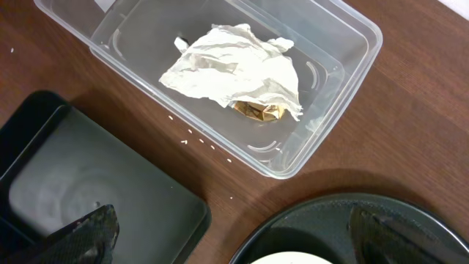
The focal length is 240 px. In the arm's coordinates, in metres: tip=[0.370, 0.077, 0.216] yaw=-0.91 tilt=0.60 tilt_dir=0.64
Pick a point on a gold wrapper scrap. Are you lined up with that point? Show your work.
Gold wrapper scrap: at (262, 113)
Spot straight below the gripper: (231, 182)
Error right in the image ≈ 0.037 m
Error up in the image ≈ 0.088 m
Image right, in the arm's axes = (cos(yaw), sin(yaw)) = (cos(-0.91), sin(-0.91)) = (0.614, -0.790)
Image up, in the arm's axes = (-sin(yaw), cos(yaw)) = (0.790, 0.614)
Move = error right × image right + error up × image up = 0.037 × (0.614, -0.790) + 0.088 × (0.790, 0.614) = (0.092, 0.025) m
New position = tip + move = (0.370, 0.077) + (0.092, 0.025) = (0.462, 0.102) m
Length of the move = √(0.092² + 0.025²) = 0.095 m
Lined up (within 0.02 m)? 0.095 ≥ 0.02, so no
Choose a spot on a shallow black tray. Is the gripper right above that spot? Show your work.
Shallow black tray: at (306, 229)
Spot straight below the gripper: (231, 182)
Error right in the image ≈ 0.099 m
Error up in the image ≈ -0.059 m
Image right, in the arm's axes = (cos(yaw), sin(yaw)) = (cos(-0.91), sin(-0.91)) = (0.614, -0.790)
Image up, in the arm's axes = (-sin(yaw), cos(yaw)) = (0.790, 0.614)
Move = error right × image right + error up × image up = 0.099 × (0.614, -0.790) + (-0.059) × (0.790, 0.614) = (0.014, -0.114) m
New position = tip + move = (0.370, 0.077) + (0.014, -0.114) = (0.384, -0.037) m
Length of the move = √(0.014² + (-0.114)²) = 0.115 m
Lined up (within 0.02 m)? 0.115 ≥ 0.02, so no
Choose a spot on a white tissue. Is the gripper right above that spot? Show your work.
White tissue: at (231, 68)
Spot straight below the gripper: (231, 182)
Error right in the image ≈ -0.003 m
Error up in the image ≈ 0.140 m
Image right, in the arm's axes = (cos(yaw), sin(yaw)) = (cos(-0.91), sin(-0.91)) = (0.614, -0.790)
Image up, in the arm's axes = (-sin(yaw), cos(yaw)) = (0.790, 0.614)
Move = error right × image right + error up × image up = -0.003 × (0.614, -0.790) + 0.140 × (0.790, 0.614) = (0.109, 0.088) m
New position = tip + move = (0.370, 0.077) + (0.109, 0.088) = (0.479, 0.165) m
Length of the move = √(0.109² + 0.088²) = 0.140 m
Lined up (within 0.02 m)? 0.140 ≥ 0.02, so no
